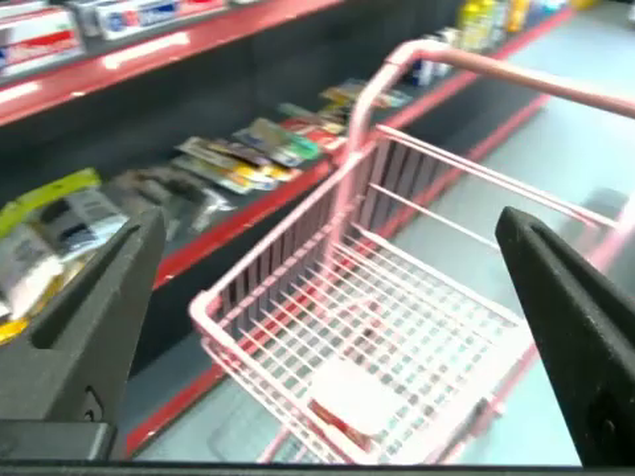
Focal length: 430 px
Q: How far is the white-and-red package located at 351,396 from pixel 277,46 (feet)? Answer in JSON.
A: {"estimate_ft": 3.4}
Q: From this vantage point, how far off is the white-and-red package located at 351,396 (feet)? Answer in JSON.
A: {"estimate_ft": 1.6}
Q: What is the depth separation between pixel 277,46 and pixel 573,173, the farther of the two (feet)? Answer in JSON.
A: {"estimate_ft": 2.3}
